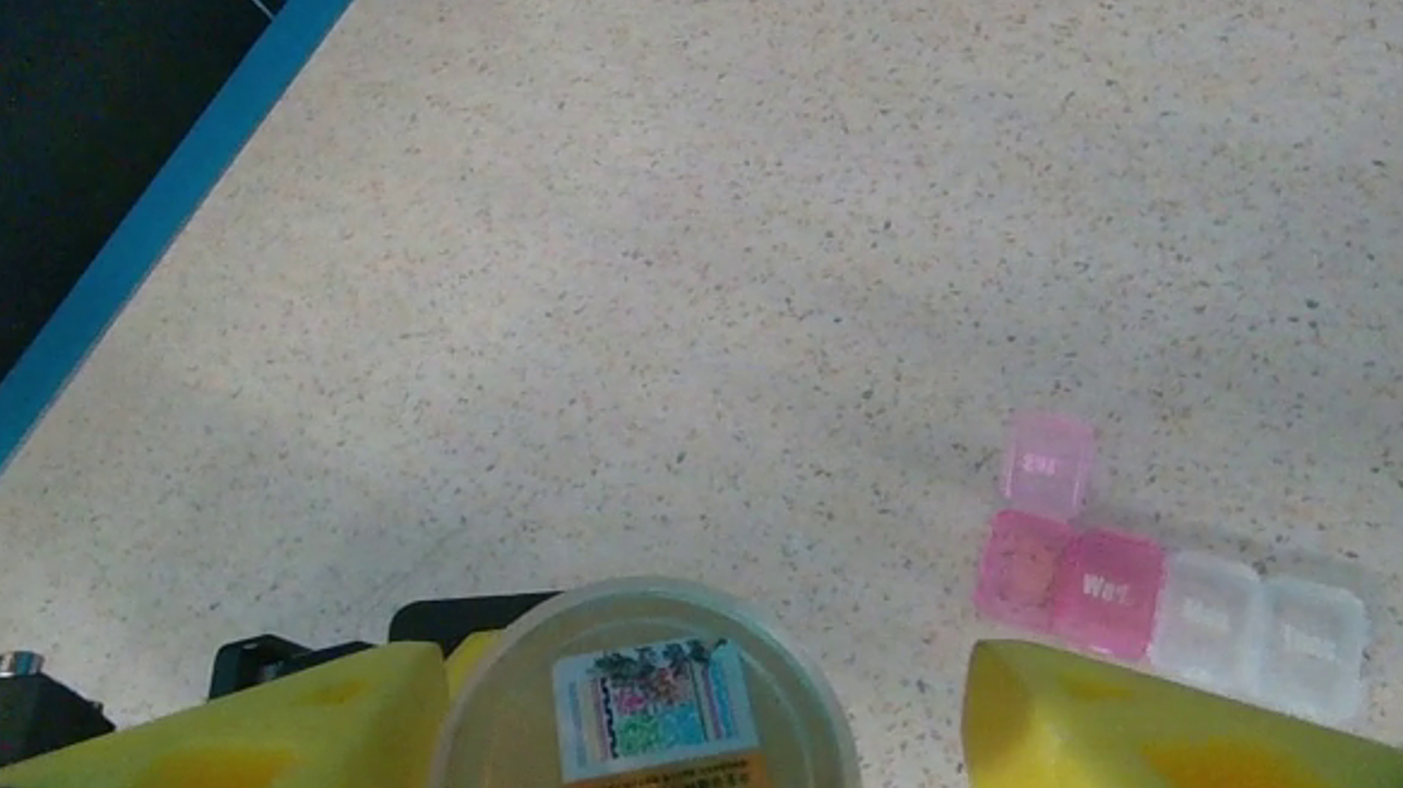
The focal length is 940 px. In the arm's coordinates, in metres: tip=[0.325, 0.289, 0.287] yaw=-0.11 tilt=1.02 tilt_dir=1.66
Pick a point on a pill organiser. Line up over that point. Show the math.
Pill organiser: at (1171, 597)
Going straight down, the gripper lands at: (707, 690)
Gap right in the picture ≈ 0.081 m
Gap up in the picture ≈ 0.064 m
Picture right, in the arm's axes = (cos(yaw), sin(yaw)) = (cos(-0.11), sin(-0.11)) = (0.994, -0.110)
Picture up, in the arm's axes = (-sin(yaw), cos(yaw)) = (0.110, 0.994)
Move = gap right × picture right + gap up × picture up = 0.081 × (0.994, -0.110) + 0.064 × (0.110, 0.994) = (0.088, 0.055) m
Goal = tip + move = (0.325, 0.289) + (0.088, 0.055) = (0.413, 0.344) m
Distance to move = √(0.088² + 0.055²) = 0.104 m
Lined up before the move (within 0.02 m)? 0.104 ≥ 0.02, so no
